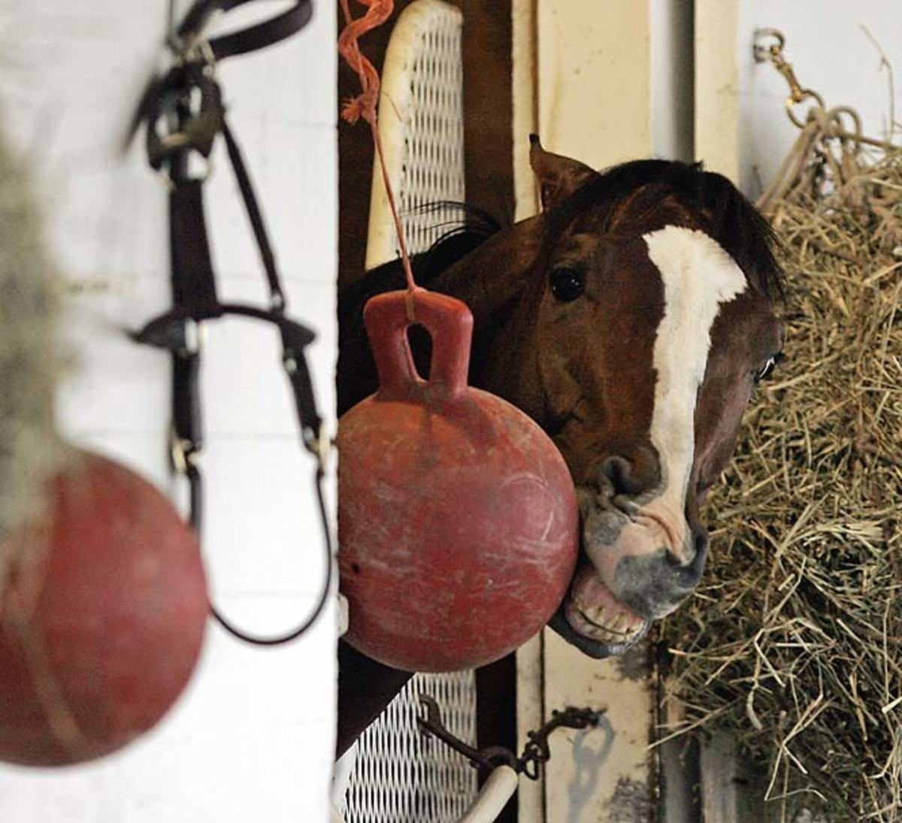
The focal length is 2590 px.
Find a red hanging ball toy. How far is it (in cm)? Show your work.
Location: (446, 505)
Edge pixels: (416, 291), (465, 668)
Span in pixels = √((465 − 416)² + (668 − 291)²) = 380 px
Physical span ≈ 34.8 cm
Depth = focal length × physical span / span in pixels = 2590 × 34.8 / 380 = 237.2 cm
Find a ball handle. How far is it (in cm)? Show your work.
Location: (398, 346)
Edge pixels: (385, 293), (455, 396)
Span in pixels = √((455 − 385)² + (396 − 293)²) = 125 px
Physical span ≈ 11.6 cm
Depth = focal length × physical span / span in pixels = 2590 × 11.6 / 125 = 240.4 cm
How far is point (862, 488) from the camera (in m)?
3.339
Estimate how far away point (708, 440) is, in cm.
280.7
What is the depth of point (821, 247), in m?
3.620
